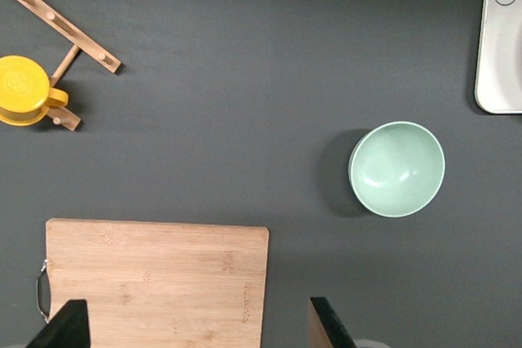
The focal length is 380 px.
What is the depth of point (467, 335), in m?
0.62
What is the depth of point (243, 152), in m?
0.56
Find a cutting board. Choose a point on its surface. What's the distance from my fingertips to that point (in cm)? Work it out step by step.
Where the fingertips would meet: pixel (199, 322), depth: about 16.4 cm
Cutting board: pixel (172, 292), depth: about 57.8 cm
Ahead = object depth - fingertip depth = 57.8 - 16.4 = 41.4 cm
Right of the fingertips: about -6.8 cm
Down from the fingertips: about 11.0 cm
Total distance = sqrt(ahead^2 + right^2 + down^2) = sqrt(41.4^2 + (-6.8)^2 + 11.0^2) = 43.4 cm
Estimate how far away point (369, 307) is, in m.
0.61
